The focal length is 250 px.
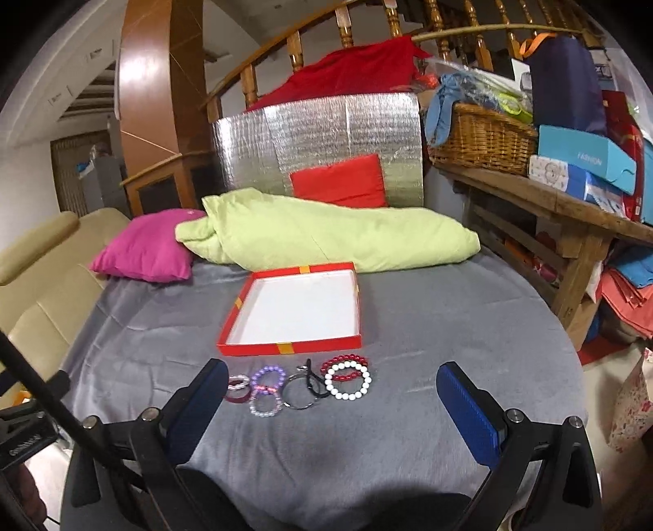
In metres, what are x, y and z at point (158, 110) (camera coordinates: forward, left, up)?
(0.723, 0.780, 0.798)

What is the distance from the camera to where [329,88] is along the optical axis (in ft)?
2.781

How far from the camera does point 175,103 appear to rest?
74.5cm

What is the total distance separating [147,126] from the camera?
2.472ft

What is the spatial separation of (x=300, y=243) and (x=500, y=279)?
19.57 inches

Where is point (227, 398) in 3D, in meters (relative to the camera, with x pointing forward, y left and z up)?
(0.336, 0.158, -0.172)

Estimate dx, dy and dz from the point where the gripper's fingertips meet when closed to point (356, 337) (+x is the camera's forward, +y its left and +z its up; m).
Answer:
(0.257, -0.040, -0.043)

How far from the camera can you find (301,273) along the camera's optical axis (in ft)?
2.044

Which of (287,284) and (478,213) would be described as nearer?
(287,284)

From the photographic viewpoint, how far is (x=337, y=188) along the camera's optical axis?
103.3 centimetres

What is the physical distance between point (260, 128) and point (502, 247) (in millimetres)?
1230

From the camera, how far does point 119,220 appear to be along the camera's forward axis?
0.843 m

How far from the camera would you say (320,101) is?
88.4 cm

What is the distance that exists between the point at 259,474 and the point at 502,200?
1.156m

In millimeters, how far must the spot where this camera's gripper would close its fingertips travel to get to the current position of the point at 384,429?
220

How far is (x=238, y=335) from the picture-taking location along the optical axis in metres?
0.462

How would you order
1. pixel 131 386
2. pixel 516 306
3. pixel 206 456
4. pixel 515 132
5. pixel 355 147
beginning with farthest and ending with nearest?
1. pixel 355 147
2. pixel 515 132
3. pixel 516 306
4. pixel 131 386
5. pixel 206 456

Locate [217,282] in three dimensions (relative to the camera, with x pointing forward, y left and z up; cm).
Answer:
(66.9, 32.3, 1.1)

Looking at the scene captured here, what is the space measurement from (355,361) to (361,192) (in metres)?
0.832

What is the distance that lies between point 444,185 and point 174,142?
50.14 inches

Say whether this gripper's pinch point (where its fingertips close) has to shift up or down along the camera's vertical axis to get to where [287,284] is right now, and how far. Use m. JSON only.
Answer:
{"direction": "up", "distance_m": 0.041}

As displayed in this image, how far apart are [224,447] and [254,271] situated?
46.1 cm

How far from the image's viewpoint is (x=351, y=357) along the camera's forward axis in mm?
379

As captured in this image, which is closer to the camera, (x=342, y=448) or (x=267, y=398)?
(x=342, y=448)

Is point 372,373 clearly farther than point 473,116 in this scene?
No

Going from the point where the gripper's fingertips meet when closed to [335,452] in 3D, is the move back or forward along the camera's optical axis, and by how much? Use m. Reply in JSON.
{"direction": "forward", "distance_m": 0.134}

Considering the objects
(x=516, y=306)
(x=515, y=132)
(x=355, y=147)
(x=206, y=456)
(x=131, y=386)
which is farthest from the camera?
(x=355, y=147)
